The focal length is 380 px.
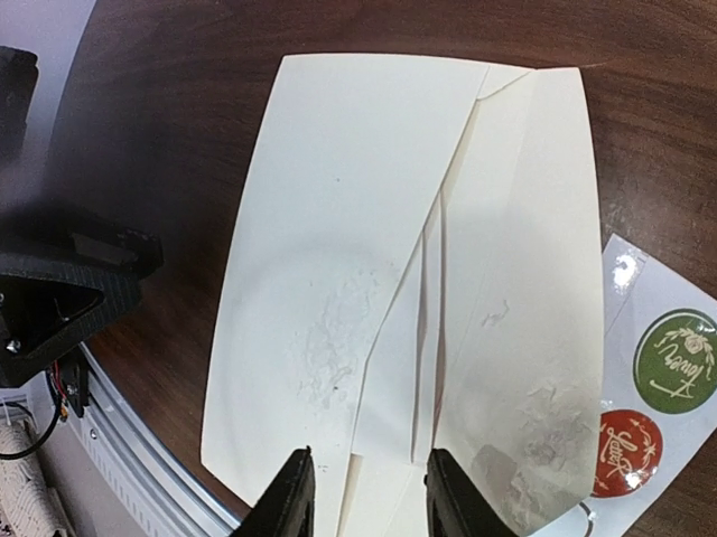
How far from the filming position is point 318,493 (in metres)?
0.142

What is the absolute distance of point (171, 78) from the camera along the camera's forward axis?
7.97 inches

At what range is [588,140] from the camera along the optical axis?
98mm

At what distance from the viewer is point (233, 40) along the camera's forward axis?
0.174 metres

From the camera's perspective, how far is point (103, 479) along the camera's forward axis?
271mm

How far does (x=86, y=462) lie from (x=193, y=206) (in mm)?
336

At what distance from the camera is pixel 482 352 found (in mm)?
114

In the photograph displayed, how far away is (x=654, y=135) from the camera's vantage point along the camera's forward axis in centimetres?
8.8

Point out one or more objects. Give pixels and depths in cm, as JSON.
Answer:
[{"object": "small white sticker card", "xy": [661, 392], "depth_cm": 8.7}]

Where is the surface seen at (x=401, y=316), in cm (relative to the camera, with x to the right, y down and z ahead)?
(1.3, 1.7, 12.6)

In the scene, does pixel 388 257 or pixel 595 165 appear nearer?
pixel 595 165

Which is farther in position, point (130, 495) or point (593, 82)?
point (130, 495)

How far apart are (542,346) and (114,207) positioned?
27.7 cm

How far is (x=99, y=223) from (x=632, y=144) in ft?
0.724

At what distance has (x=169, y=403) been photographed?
0.201 metres

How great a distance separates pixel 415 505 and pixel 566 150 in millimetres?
135

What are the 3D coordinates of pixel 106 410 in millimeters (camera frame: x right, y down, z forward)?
(-216, 121, 253)

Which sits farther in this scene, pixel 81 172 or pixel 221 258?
pixel 81 172
